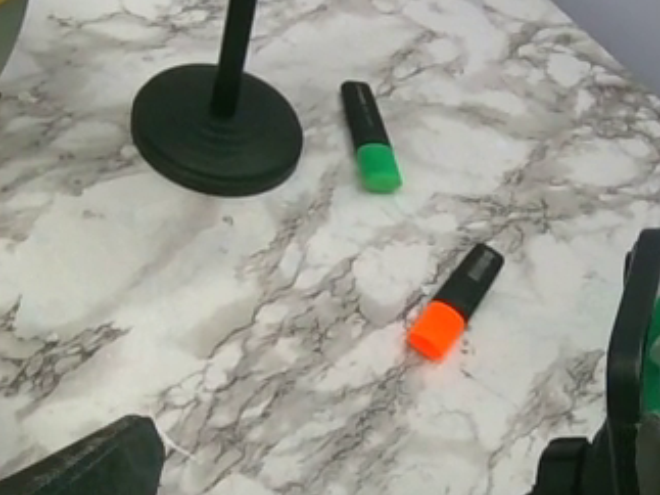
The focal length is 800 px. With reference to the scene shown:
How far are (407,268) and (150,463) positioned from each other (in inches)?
15.61

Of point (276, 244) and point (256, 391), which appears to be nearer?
point (256, 391)

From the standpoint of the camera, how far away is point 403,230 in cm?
55.6

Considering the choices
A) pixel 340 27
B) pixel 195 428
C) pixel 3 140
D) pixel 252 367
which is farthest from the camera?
pixel 340 27

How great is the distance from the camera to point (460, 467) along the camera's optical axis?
1.462 feet

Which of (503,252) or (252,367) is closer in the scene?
(252,367)

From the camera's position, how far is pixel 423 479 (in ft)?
1.428

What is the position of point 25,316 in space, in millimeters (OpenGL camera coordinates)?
(-160, -37, -446)

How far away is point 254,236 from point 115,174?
0.093m

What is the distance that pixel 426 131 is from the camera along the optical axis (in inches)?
24.78

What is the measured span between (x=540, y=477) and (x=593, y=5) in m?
0.713

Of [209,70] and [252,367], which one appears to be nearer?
[252,367]

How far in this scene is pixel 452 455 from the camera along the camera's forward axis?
1.476 feet

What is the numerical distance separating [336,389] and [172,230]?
142 mm

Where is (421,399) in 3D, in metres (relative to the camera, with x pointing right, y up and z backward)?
(0.055, -0.091, -0.469)

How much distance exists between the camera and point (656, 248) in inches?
7.63

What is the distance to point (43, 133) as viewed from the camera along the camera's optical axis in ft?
1.746

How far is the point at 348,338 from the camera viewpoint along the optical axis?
1.593 ft

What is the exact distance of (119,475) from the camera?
0.132 meters

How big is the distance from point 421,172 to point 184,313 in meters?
0.218

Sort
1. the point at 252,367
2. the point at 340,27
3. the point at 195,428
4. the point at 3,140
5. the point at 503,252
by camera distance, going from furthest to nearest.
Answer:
the point at 340,27 → the point at 503,252 → the point at 3,140 → the point at 252,367 → the point at 195,428

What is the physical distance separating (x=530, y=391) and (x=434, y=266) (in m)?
0.107

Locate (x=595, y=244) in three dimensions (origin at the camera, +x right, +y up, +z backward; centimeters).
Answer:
(20.3, 0.3, -59.8)
